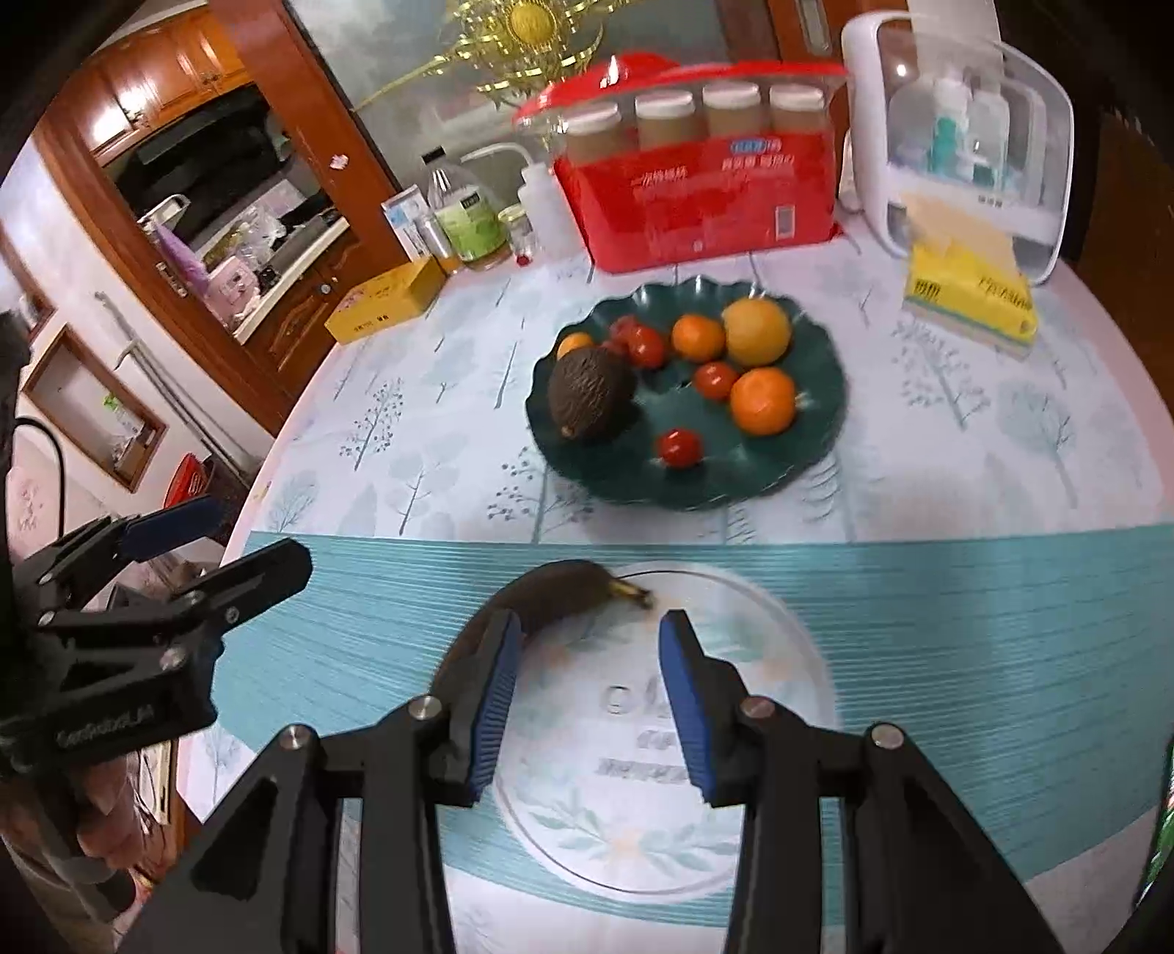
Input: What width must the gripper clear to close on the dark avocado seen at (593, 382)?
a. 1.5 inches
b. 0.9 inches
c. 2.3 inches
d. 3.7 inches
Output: c
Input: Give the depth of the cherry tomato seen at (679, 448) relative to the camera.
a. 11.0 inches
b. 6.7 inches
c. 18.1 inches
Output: a
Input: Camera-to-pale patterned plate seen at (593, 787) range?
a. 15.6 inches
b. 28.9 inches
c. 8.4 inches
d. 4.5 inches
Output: c
